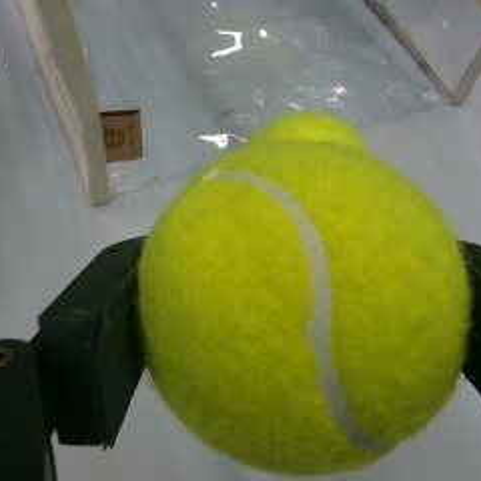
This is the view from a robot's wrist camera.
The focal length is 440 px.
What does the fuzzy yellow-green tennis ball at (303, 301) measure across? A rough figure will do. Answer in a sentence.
I'd say 2 inches.
